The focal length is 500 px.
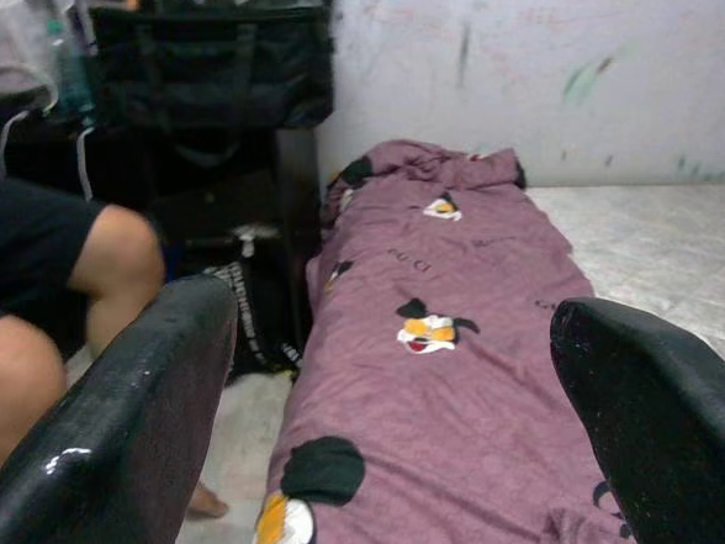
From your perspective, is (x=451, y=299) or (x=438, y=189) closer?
(x=451, y=299)

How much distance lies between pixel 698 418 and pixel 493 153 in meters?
1.355

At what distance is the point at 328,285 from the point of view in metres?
0.901

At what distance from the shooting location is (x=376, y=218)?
1.068 metres

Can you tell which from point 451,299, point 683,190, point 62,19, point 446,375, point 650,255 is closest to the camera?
point 446,375

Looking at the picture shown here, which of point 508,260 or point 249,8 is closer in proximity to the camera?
point 508,260

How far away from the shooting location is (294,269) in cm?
115.5

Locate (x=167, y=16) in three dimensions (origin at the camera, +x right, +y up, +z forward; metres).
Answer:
(-0.346, 0.452, 0.895)

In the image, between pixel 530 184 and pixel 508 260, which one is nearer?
pixel 508 260

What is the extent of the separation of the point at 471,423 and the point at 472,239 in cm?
48.2

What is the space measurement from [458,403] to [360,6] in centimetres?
102.0

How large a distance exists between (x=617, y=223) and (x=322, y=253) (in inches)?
25.68

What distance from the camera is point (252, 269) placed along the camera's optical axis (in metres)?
1.146

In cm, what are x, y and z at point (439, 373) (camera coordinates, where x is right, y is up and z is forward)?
(9.6, -12.7, 62.8)

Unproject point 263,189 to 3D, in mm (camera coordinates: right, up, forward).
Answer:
(-207, 172, 1054)

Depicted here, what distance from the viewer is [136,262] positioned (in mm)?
750

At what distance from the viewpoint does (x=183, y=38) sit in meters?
0.897

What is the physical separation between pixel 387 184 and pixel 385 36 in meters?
0.365

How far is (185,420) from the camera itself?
0.244 feet

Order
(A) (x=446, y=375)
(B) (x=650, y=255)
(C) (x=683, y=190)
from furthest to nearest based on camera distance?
(C) (x=683, y=190), (B) (x=650, y=255), (A) (x=446, y=375)

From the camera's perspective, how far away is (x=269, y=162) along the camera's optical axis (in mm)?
1025

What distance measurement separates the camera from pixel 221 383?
9.5 cm

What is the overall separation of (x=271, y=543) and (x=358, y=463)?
0.351 ft
